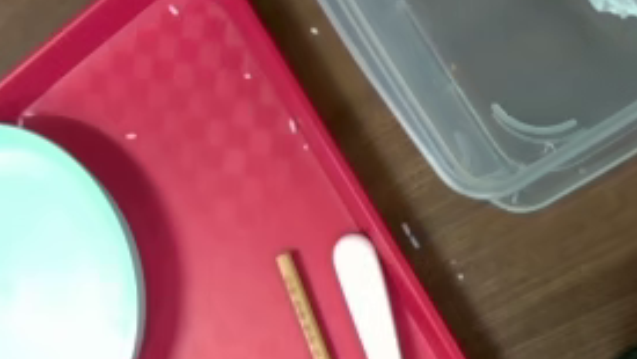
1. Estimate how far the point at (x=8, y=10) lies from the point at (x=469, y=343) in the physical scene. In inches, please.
12.3
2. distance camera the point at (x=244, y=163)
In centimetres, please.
39.1
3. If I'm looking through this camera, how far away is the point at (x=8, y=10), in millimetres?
451
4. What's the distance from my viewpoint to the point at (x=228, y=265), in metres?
0.393
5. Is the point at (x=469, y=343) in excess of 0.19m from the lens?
yep
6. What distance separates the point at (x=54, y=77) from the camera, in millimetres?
431
